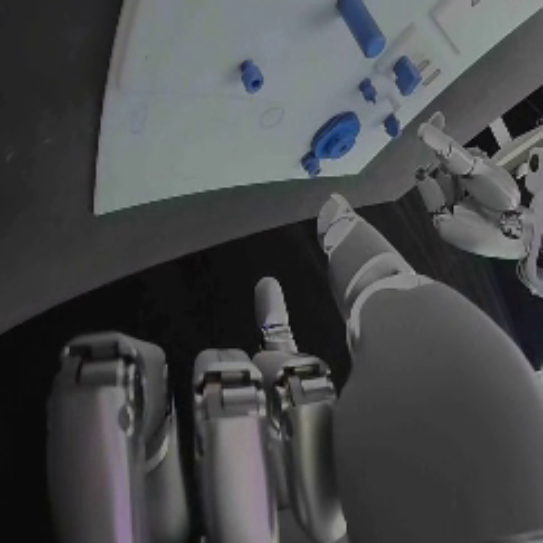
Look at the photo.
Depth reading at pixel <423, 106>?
367mm
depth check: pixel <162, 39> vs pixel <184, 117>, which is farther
pixel <184, 117>
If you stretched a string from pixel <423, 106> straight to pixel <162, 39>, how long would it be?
362mm
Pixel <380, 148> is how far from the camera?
442mm
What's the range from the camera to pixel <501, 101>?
475mm
